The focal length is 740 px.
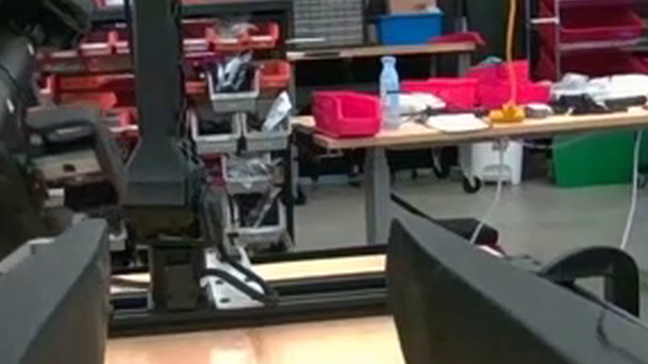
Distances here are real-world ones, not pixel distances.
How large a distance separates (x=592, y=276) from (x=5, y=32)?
60.4cm

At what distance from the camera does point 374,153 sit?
8.833 ft

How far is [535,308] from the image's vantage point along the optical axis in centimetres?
8.0

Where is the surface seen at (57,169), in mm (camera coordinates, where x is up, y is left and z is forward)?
(5, 126, 333)

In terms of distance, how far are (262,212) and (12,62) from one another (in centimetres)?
212.4

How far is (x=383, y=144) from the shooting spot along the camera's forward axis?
240.2 centimetres

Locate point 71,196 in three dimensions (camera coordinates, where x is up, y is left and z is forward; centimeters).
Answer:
(-0.8, 12.5, 34.9)

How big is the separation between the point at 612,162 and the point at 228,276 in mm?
4101

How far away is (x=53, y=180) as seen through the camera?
33.9 cm

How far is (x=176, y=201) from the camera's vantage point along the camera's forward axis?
663 millimetres

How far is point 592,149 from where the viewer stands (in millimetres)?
4476

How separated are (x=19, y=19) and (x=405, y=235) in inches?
15.07

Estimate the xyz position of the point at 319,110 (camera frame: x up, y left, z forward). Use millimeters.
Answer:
(240, 25, 2475)

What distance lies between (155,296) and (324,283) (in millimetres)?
176

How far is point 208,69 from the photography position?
2359mm

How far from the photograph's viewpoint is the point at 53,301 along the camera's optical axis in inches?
2.90

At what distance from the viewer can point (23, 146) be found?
327 millimetres

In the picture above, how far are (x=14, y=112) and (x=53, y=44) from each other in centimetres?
9.5
